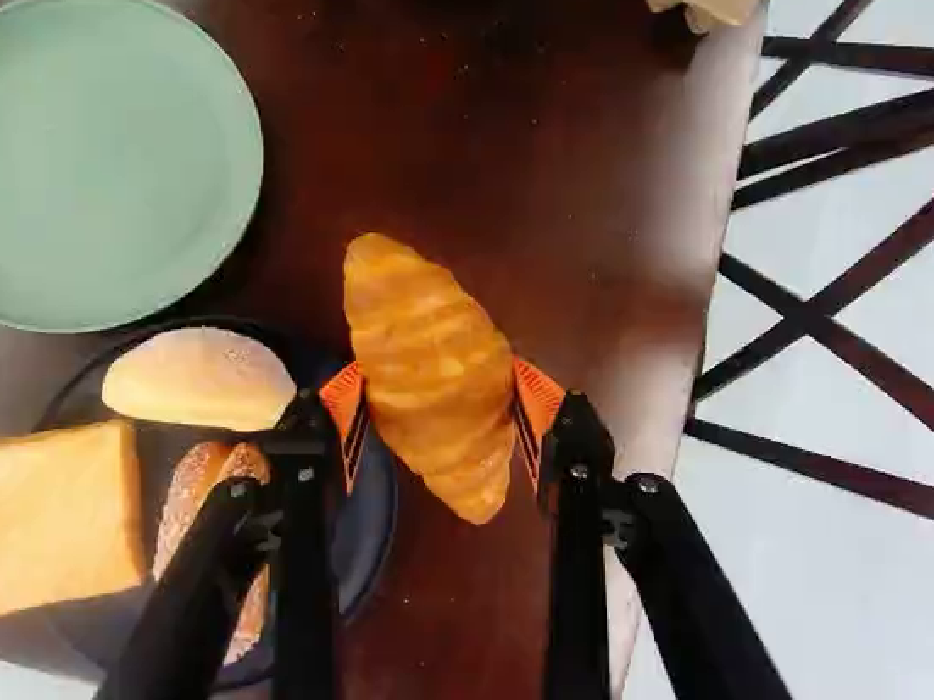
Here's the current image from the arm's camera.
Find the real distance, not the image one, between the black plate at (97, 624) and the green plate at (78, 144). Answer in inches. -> approximately 13.8in
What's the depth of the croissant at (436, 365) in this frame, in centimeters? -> approximately 15.8cm
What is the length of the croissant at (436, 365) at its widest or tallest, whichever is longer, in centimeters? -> approximately 13.2cm
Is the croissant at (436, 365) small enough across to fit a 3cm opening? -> no
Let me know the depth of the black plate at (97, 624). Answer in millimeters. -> approximately 268mm
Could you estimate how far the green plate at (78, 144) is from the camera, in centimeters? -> approximately 30.9cm
